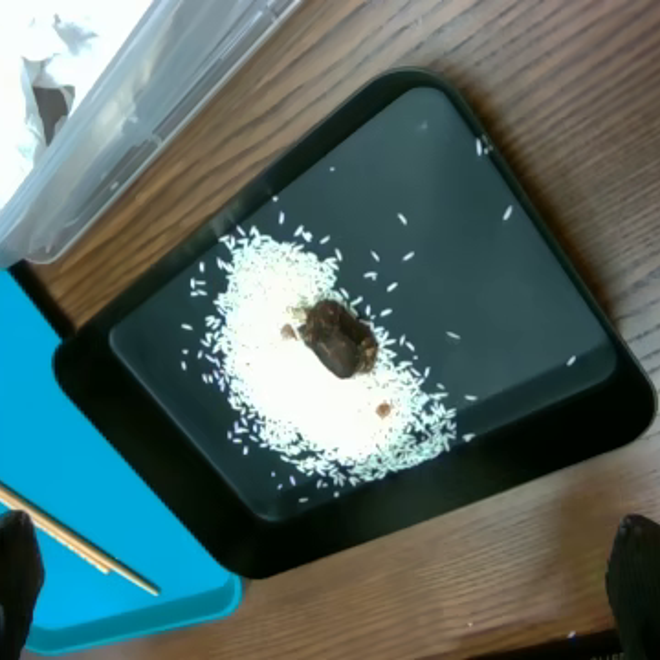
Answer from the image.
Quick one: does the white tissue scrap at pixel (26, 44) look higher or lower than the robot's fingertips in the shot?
higher
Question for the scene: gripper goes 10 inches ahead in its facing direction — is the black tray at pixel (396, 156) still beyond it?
no
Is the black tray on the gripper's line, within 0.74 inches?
no
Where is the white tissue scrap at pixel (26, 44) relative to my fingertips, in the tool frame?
5.1 inches left, then 3.0 inches up, then 8.4 inches forward
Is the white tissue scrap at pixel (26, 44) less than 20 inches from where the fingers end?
yes
